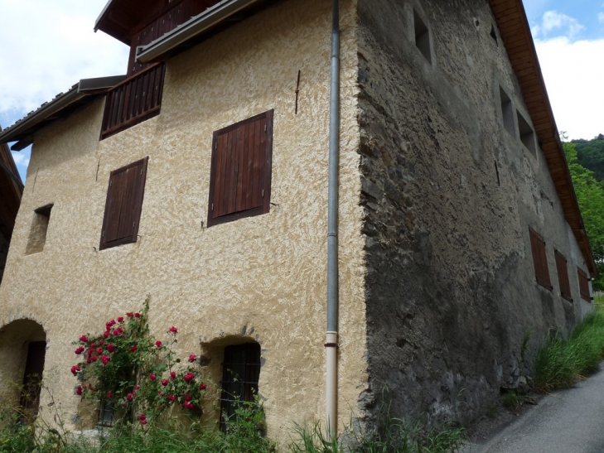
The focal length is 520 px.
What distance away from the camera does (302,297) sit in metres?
4.72

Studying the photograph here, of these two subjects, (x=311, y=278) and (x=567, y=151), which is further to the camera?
(x=567, y=151)

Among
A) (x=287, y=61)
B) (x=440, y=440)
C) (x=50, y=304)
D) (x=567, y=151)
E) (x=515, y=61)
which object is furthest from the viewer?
(x=567, y=151)

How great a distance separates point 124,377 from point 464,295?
403cm

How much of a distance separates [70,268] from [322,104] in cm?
451

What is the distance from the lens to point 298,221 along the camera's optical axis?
5020 mm

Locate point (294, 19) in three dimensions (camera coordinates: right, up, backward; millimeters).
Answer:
(-85, 2359, -5898)

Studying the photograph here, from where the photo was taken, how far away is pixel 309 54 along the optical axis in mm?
5582

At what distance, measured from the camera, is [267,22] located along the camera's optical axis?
20.2 ft

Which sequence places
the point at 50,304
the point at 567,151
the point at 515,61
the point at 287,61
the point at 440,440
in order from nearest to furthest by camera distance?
the point at 440,440, the point at 287,61, the point at 50,304, the point at 515,61, the point at 567,151

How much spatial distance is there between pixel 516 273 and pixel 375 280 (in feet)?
13.5

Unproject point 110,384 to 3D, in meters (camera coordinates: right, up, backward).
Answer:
(-2.15, -1.78, -5.81)

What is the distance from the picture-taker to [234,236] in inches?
217

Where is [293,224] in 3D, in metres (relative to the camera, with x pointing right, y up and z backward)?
(-0.08, 0.02, -5.05)

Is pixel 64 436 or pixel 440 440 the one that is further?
pixel 64 436

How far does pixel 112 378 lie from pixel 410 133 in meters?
4.32

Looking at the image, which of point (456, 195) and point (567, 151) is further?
point (567, 151)

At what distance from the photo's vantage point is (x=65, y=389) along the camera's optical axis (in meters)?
6.54

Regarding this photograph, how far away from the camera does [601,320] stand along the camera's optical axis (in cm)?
1160

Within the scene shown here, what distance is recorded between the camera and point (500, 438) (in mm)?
5193

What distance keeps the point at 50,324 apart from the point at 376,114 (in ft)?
17.5

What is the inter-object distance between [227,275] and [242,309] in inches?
17.5

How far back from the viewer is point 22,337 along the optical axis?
847 centimetres
